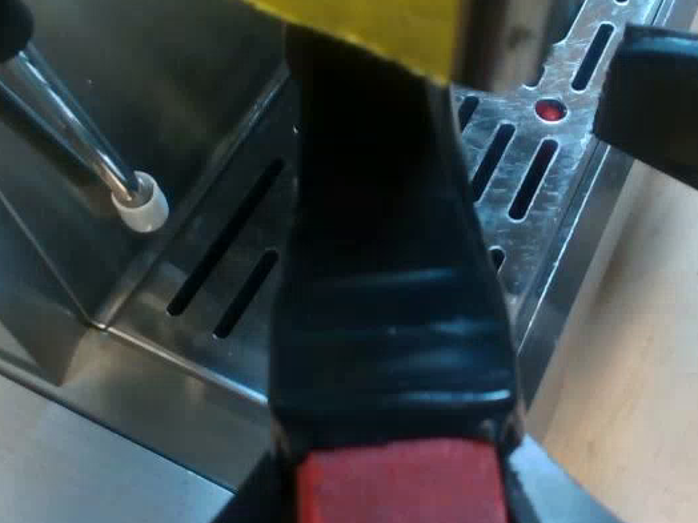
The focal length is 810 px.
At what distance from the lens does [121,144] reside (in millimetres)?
220

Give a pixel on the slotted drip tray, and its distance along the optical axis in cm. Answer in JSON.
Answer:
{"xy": [537, 173], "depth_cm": 26.5}

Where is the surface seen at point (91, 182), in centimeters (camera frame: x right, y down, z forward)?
(-6.6, -2.0, 21.1)

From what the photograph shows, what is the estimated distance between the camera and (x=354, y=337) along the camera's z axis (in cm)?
8.5

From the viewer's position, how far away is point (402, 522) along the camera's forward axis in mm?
80

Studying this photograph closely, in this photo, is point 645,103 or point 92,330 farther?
point 92,330

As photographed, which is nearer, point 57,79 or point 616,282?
point 57,79

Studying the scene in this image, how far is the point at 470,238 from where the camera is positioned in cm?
9.2

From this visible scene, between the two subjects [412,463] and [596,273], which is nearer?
[412,463]

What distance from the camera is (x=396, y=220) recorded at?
0.09m

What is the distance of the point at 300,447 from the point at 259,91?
0.21 m

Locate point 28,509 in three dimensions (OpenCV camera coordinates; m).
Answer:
(-0.084, 0.066, 0.215)

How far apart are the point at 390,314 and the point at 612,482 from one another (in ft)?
0.71

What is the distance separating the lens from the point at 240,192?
0.848 feet

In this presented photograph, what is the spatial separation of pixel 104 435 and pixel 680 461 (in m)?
0.19

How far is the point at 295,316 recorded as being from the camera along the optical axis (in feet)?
0.29

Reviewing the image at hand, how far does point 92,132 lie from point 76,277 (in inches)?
1.87

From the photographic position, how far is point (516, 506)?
0.09 meters
